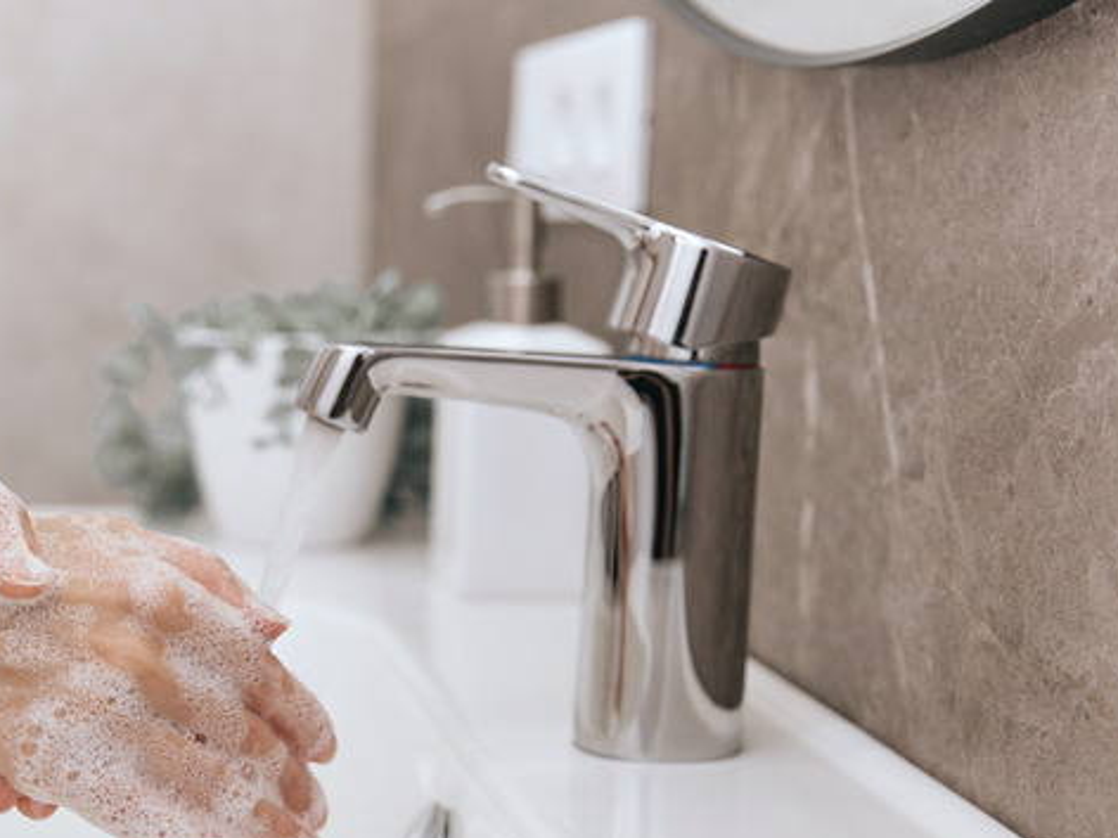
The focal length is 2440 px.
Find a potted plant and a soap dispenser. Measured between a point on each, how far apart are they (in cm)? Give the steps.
Potted plant: at (259, 410), depth ≈ 104.6 cm
Soap dispenser: at (510, 446), depth ≈ 93.2 cm
Offset across the image ≈ 9.6 cm
Depth offset = 104.6 − 93.2 = 11.4 cm
Total distance = √(offset across the image² + depth offset²) = √(9.6² + 11.4²) = 14.9 cm
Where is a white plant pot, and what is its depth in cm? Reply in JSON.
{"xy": [268, 453], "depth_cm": 104.7}
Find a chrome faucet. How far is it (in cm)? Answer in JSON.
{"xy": [635, 469], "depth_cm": 74.6}
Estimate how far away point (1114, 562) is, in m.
0.65
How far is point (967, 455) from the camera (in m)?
0.71
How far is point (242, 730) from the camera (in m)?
0.69
